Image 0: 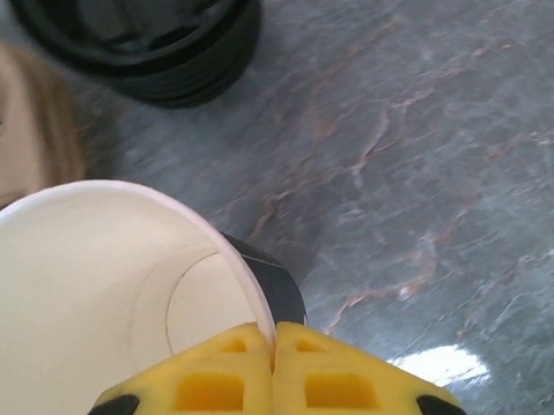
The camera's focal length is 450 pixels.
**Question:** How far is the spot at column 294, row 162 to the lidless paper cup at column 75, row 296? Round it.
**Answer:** Straight line: 5 in.

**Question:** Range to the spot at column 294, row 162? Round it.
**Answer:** 9 in.

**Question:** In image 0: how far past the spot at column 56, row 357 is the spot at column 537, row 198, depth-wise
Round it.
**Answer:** Something like 3 in.

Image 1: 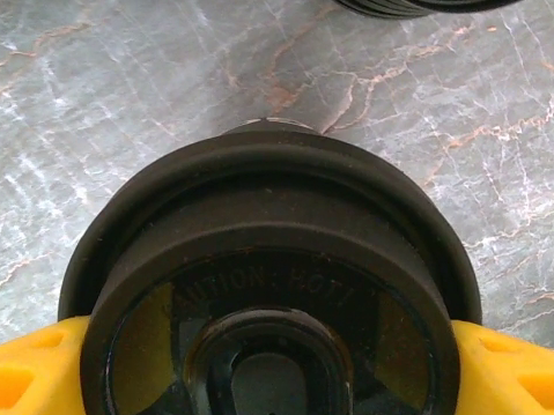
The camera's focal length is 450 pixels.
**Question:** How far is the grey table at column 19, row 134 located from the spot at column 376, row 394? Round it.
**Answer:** Estimated: 8 in.

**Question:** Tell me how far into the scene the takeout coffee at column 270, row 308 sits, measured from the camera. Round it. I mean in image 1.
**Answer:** The takeout coffee at column 270, row 308 sits about 3 in away.

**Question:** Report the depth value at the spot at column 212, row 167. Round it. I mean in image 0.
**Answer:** It's roughly 10 in from the lens.

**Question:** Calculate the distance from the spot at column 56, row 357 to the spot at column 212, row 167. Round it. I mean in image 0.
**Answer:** approx 5 in

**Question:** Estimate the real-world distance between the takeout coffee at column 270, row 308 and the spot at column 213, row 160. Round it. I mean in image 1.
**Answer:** Roughly 1 in in a straight line.

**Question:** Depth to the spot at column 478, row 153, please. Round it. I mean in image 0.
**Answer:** 9 in, roughly.

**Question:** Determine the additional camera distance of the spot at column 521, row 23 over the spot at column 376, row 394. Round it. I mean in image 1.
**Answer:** Looks like 4 in.

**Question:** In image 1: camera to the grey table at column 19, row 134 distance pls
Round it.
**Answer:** 8 in, roughly.

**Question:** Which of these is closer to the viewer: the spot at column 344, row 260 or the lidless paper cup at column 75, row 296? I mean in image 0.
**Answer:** The lidless paper cup at column 75, row 296 sits closer.

